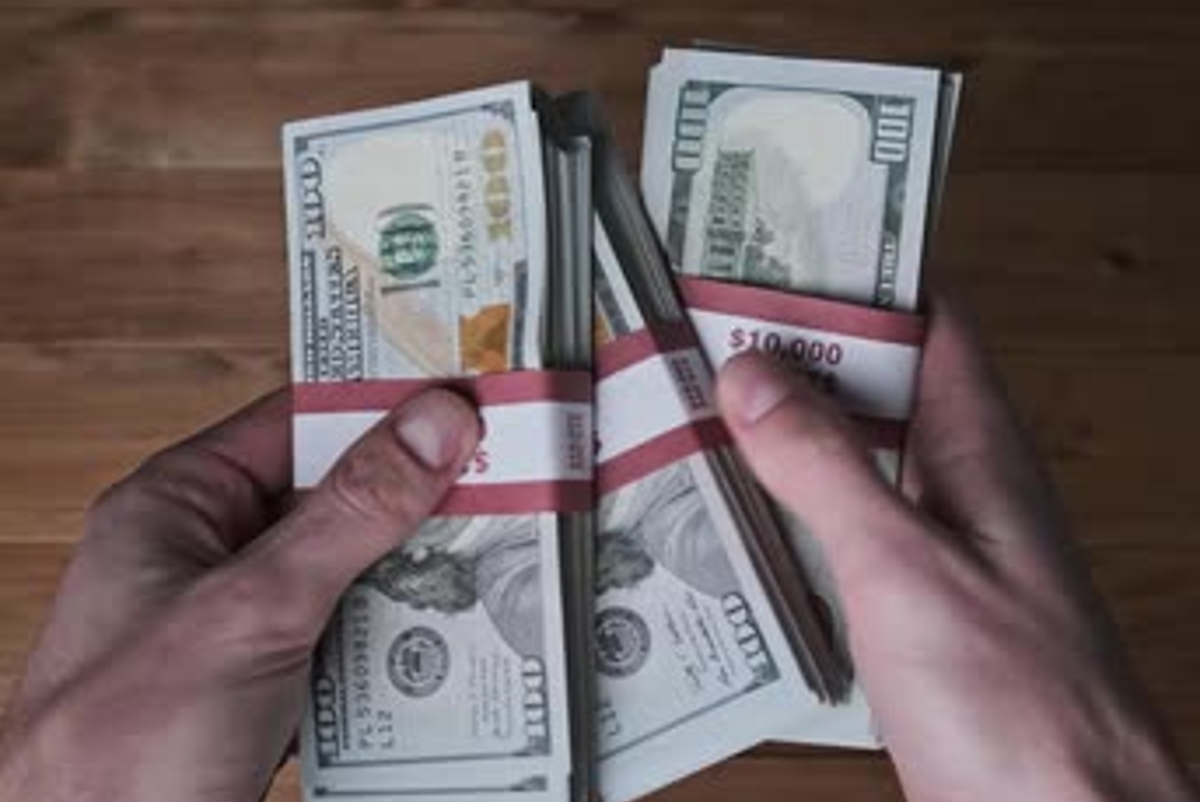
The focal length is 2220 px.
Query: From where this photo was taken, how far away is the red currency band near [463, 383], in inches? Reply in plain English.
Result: From where the picture was taken, the red currency band near [463, 383] is about 18.1 in away.
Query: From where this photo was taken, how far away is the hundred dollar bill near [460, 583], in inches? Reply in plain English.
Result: From where the picture was taken, the hundred dollar bill near [460, 583] is about 18.4 in away.
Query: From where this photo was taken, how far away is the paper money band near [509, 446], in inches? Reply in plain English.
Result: From where the picture was taken, the paper money band near [509, 446] is about 18.1 in away.
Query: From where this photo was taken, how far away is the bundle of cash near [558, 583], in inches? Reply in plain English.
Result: From where the picture was taken, the bundle of cash near [558, 583] is about 18.2 in away.
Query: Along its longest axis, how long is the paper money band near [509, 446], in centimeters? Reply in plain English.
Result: Lengthwise, the paper money band near [509, 446] comes in at around 6.1 cm.
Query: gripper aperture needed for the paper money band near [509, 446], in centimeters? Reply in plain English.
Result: The physical width of the paper money band near [509, 446] comes out to 2.8 cm.
